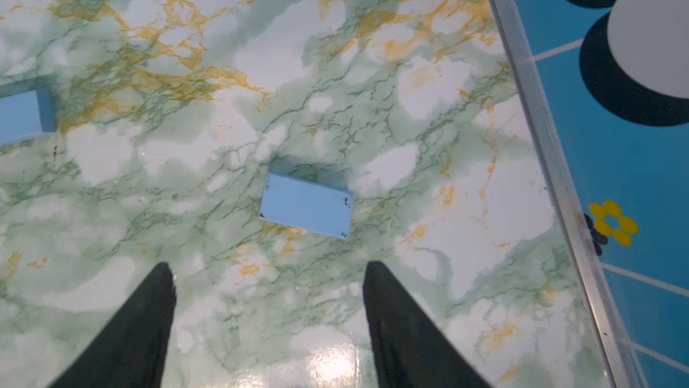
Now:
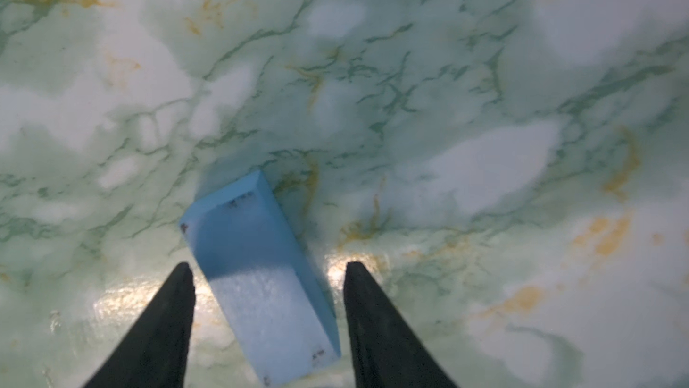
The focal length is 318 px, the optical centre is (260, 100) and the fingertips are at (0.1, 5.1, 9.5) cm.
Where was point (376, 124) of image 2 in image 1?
[342, 149]
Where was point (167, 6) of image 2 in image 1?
[245, 100]
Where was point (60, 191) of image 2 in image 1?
[184, 195]
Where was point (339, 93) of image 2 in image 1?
[324, 136]
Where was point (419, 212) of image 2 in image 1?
[365, 190]
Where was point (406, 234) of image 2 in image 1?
[361, 202]
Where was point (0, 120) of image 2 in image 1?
[155, 157]
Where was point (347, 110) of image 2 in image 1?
[328, 143]
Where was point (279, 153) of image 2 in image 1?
[299, 166]
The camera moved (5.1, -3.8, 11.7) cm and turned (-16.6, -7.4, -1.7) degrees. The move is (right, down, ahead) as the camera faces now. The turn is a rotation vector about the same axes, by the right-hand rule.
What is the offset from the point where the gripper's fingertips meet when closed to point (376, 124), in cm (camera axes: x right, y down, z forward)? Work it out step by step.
Match in image 1: (342, 149)
Lens distortion: small
With the camera's turn undone = (342, 149) rotated by (16.6, 7.4, 1.7) degrees = (387, 59)
Shift in y = 59 - 124 = -65 px
Pixels from centre = 59 - 100 = -41 px
Depth = (focal length * move down - pixels from centre * move ahead) / shift = (318 * (-3.8) - (-41) * 11.7) / (-65) = (-1208.4 - (-479.7)) / (-65) = -728.7 / (-65) = 11.2 cm
Right of the camera = (x - centre x) * depth / focal length = (376 - 260) * 11.2 / 318 = 4.1 cm
Down from the camera = (y - centre y) * depth / focal length = (124 - 100) * 11.2 / 318 = 0.8 cm
Offset = (right, down, depth) - fingertips = (4.1, 0.8, 11.2) - (0.1, 5.1, 9.5) = (4.0, -4.3, 1.7) cm
Between the fingers? no
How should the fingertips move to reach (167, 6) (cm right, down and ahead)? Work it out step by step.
Match in image 1: (245, 100)
Lens distortion: small
With the camera's turn undone = (245, 100) rotated by (16.6, 7.4, 1.7) degrees = (288, 5)
Shift in x = 288 - 167 = 121 px
Pixels from centre = 288 - 260 = 28 px
Depth = (focal length * move right - pixels from centre * move ahead) / shift = (318 * 5.1 - 28 * 11.7) / 121 = (1621.8 - 327.6) / 121 = 1294.2 / 121 = 10.7 cm
Right of the camera: about -3.2 cm
Down from the camera: about -2.9 cm
Offset = (right, down, depth) - fingertips = (-3.2, -2.9, 10.7) - (0.1, 5.1, 9.5) = (-3.3, -8.0, 1.2) cm
Between the fingers? no
